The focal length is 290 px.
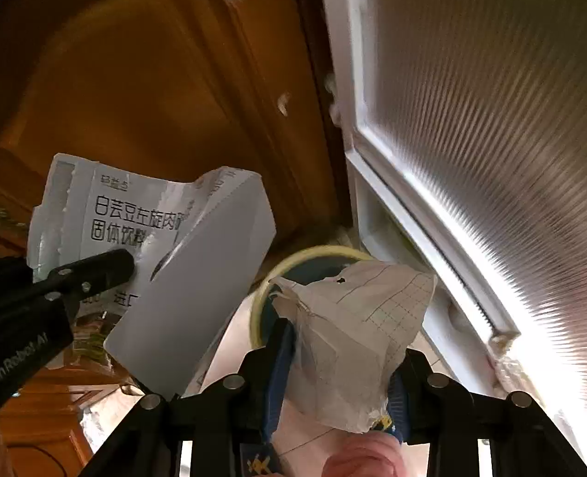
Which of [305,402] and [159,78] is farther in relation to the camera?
[159,78]

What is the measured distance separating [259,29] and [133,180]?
0.552 ft

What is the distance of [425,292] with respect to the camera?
0.095m

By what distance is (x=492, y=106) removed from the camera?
0.365 ft

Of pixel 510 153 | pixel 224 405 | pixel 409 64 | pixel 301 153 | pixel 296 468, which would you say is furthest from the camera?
pixel 296 468

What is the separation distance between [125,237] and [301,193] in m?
0.365

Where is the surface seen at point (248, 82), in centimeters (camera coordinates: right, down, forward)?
(-4.8, -15.2, 24.6)

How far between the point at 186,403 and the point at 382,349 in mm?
65

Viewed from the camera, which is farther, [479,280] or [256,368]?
[479,280]

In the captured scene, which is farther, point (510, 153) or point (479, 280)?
point (479, 280)

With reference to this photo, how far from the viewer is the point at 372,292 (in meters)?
0.103

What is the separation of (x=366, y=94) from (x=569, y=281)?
222 mm

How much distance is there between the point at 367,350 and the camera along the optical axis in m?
0.087

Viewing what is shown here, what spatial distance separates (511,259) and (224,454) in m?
0.206

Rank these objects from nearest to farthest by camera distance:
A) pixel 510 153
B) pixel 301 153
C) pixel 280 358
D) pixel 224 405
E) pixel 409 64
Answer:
pixel 224 405 → pixel 280 358 → pixel 510 153 → pixel 409 64 → pixel 301 153

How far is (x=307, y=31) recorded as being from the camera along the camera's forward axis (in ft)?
0.699

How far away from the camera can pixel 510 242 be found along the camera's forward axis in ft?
0.499

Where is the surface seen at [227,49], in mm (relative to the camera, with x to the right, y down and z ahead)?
(-63, -164, 204)

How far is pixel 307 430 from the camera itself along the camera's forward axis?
543 millimetres

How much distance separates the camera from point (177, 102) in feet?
0.744

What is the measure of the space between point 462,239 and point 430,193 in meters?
0.048

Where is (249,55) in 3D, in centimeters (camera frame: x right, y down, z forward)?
(-4.6, -16.7, 21.9)

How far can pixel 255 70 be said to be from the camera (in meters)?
0.237
